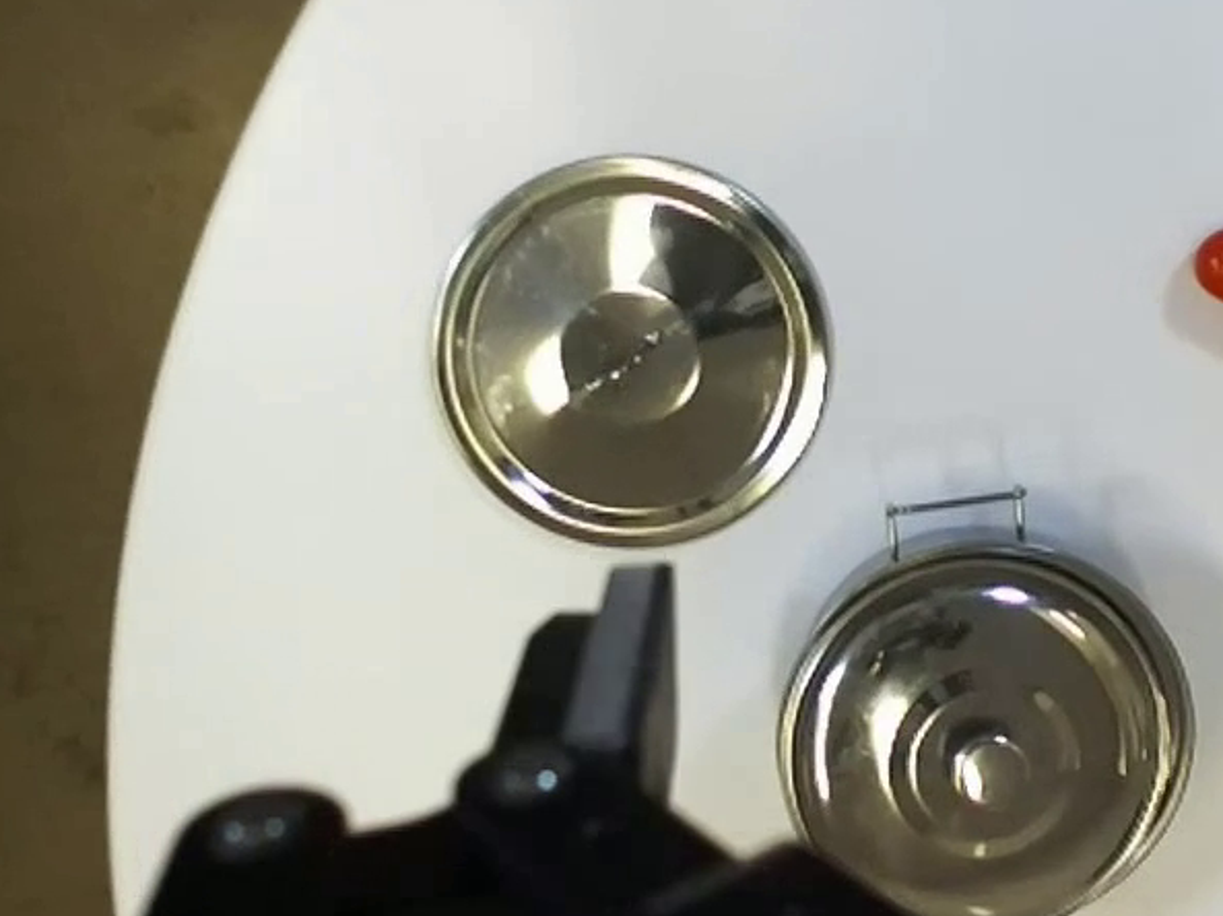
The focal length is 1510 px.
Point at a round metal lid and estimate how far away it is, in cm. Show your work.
Location: (984, 737)
Edges: (825, 623), (1151, 840)
Size in the image = √((1151 - 825)² + (840 - 623)²) = 392 px
True size ≈ 9.2 cm
Depth = focal length · true size / size in the image = 1510 · 9.2 / 392 = 35.4 cm
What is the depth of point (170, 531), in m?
0.41
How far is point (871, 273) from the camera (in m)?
0.38
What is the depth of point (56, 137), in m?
1.27
